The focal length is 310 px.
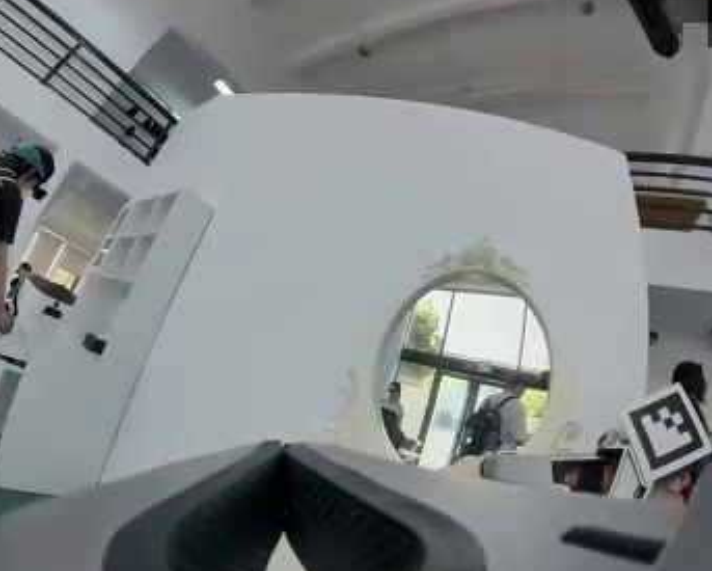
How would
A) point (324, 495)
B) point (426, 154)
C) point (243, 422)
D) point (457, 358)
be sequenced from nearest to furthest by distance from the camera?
point (324, 495) < point (457, 358) < point (243, 422) < point (426, 154)

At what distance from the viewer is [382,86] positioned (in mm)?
5256

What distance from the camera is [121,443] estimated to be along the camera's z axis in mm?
1219

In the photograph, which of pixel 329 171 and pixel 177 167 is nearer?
pixel 329 171

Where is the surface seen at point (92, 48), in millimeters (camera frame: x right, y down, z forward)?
(-2955, -2946, 2323)

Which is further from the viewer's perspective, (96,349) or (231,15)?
(231,15)

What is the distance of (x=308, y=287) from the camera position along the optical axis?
1.204m

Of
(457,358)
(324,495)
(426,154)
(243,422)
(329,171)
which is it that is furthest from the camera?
(329,171)

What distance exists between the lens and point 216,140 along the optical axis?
2.425 m

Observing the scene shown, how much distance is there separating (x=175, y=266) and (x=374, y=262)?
3.885 ft

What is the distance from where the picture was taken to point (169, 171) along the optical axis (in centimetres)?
268.5

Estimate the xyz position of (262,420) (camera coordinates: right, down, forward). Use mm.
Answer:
(-313, 479, 1002)

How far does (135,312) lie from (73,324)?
798 millimetres

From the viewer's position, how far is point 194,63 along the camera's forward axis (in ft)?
13.207

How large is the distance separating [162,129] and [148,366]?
366.1cm

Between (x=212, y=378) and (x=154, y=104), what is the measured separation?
4.094 metres

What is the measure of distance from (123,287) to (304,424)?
5.193 feet

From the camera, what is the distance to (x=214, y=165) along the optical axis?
7.132 feet

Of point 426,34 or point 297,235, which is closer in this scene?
point 297,235

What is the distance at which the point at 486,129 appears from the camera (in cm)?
121.0

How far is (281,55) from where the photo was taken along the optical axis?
4.946 m

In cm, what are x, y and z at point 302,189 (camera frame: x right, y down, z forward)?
(-26.1, -48.5, 151.8)

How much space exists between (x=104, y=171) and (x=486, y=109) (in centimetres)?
599.9
